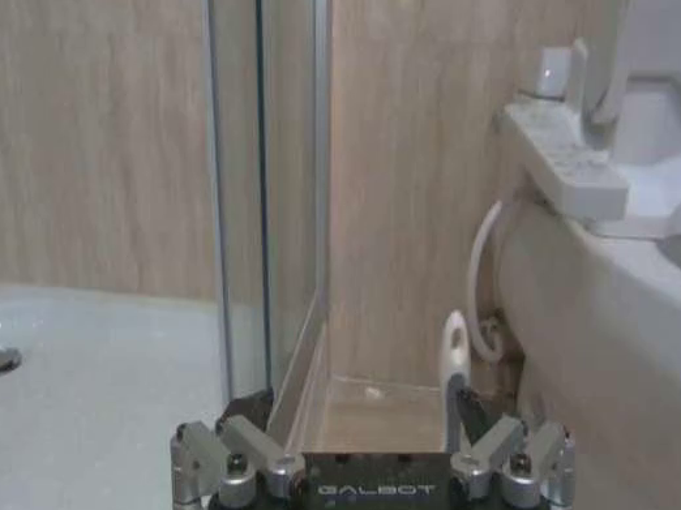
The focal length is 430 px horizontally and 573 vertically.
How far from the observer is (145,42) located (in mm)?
898

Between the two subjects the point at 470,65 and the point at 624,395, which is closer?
the point at 624,395

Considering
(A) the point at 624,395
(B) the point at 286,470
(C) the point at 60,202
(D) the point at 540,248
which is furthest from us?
(C) the point at 60,202

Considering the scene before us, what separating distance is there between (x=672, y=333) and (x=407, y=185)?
56.0cm

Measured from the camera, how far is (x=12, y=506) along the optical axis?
537mm

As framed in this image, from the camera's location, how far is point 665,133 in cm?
53.5

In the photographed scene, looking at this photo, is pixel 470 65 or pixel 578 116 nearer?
pixel 578 116

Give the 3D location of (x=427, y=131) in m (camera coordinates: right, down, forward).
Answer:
(0.177, -0.191, 0.876)

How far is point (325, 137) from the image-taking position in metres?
0.90

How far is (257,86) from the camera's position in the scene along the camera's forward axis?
52.0 cm

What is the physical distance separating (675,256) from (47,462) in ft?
2.86

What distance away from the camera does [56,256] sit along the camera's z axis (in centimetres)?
100.8

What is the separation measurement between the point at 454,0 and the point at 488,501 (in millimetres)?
846

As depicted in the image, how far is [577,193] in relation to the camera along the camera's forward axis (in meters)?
0.41

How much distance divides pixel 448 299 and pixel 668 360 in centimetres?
54.5

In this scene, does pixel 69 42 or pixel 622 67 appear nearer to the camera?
pixel 622 67

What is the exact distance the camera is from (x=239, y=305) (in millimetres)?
528

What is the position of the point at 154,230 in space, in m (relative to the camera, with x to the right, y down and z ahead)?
(-0.430, -0.042, 0.982)

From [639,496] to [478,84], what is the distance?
0.61 m

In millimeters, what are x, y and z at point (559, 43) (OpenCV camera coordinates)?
(427, -310, 826)

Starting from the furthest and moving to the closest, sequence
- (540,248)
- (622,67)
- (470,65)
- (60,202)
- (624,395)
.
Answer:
(60,202), (470,65), (540,248), (622,67), (624,395)

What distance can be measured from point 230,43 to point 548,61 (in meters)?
0.52

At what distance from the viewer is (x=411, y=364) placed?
970 mm
